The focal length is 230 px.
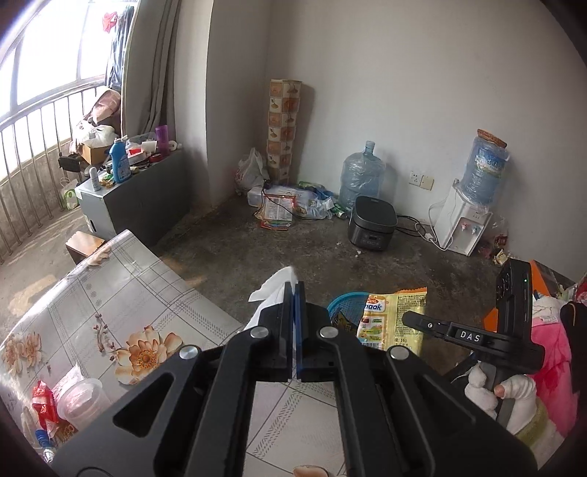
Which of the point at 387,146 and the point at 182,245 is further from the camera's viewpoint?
the point at 387,146

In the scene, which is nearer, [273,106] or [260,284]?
[260,284]

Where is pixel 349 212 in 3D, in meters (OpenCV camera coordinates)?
(0.339, -0.133, 1.366)

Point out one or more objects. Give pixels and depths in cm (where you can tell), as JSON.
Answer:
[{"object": "rice cooker", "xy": [371, 223], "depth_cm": 103.8}, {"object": "plastic cup", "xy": [79, 401]}, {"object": "floral oilcloth", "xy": [121, 304], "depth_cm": 26.0}, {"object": "water jug", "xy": [361, 175]}, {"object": "wrapper", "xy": [391, 317], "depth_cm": 24.8}, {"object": "basket", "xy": [343, 299], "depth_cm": 64.3}]

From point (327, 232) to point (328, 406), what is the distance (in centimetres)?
109.0

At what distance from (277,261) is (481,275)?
4.171ft

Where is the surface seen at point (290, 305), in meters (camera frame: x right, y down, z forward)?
(-0.002, 0.032, 0.096)

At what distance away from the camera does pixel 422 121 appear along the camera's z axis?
1.122 metres

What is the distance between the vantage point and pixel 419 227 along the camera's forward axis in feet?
4.610

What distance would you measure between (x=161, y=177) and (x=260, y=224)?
606mm

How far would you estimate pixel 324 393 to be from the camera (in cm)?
21.6

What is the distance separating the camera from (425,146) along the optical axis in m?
1.204

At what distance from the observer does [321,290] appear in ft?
3.024

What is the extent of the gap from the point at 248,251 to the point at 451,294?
1.069 meters

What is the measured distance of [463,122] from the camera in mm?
1003

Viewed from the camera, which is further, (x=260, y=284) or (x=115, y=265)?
(x=260, y=284)

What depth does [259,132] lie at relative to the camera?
1445 mm

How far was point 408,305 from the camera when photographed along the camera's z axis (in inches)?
9.59
